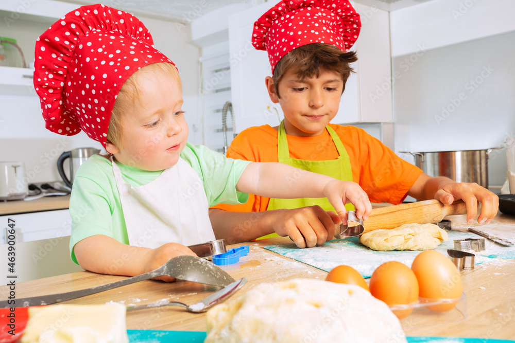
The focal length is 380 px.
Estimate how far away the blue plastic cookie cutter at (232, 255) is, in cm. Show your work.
Opposite edges: (212, 259), (248, 251)
Physical span across the view ≈ 7.0 cm
Apparent span = √((248 − 212)² + (259 − 251)²) = 37 px
Distance from the camera = focal length × physical span ÷ apparent span = 380 × 7.0 ÷ 37 = 71.9 cm
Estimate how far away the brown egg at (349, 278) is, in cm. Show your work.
Opposite edges: (325, 278), (369, 290)
Physical span across the view ≈ 5.3 cm
Apparent span = √((369 − 325)² + (290 − 278)²) = 46 px
Distance from the camera = focal length × physical span ÷ apparent span = 380 × 5.3 ÷ 46 = 43.8 cm
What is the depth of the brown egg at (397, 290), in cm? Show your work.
Opposite edges: (372, 274), (412, 310)
Physical span across the view ≈ 5.9 cm
Apparent span = √((412 − 372)² + (310 − 274)²) = 54 px
Distance from the camera = focal length × physical span ÷ apparent span = 380 × 5.9 ÷ 54 = 41.5 cm
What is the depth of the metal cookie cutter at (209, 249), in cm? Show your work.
Opposite edges: (188, 247), (224, 239)
Physical span across the view ≈ 7.1 cm
Apparent span = √((224 − 188)² + (247 − 239)²) = 37 px
Distance from the camera = focal length × physical span ÷ apparent span = 380 × 7.1 ÷ 37 = 72.9 cm
